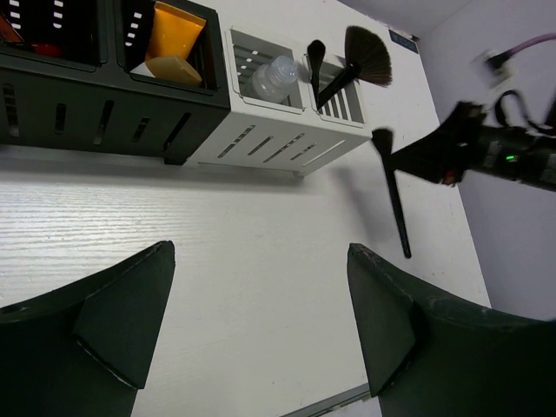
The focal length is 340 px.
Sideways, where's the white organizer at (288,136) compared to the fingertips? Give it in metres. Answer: 0.022m to the right
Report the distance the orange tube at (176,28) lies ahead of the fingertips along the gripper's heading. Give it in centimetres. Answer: 23.4cm
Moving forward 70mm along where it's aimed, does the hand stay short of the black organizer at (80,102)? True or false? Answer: true
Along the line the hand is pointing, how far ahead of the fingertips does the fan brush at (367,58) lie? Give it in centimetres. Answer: 31.3cm
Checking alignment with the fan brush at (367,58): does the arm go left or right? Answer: right
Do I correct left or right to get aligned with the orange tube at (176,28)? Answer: left
